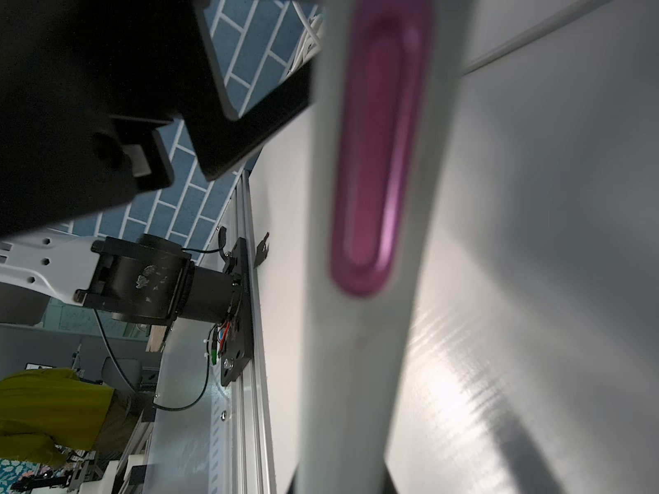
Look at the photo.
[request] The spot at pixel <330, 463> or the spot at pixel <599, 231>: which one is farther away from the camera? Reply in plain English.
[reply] Of the spot at pixel <330, 463> and the spot at pixel <599, 231>, the more distant from the viewpoint is the spot at pixel <599, 231>.
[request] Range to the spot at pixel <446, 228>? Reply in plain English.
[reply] As far as I can tell, the spot at pixel <446, 228> is 142mm from the camera.
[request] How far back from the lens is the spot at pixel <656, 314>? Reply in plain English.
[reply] The camera sees the spot at pixel <656, 314> at a depth of 79mm.
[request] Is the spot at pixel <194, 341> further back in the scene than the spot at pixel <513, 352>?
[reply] Yes
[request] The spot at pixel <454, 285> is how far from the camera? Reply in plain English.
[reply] From the viewpoint of this photo, the spot at pixel <454, 285> is 131mm away.
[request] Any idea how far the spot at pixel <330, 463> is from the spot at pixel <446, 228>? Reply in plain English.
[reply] Measured point to point, the spot at pixel <330, 463> and the spot at pixel <446, 228> are 115mm apart.
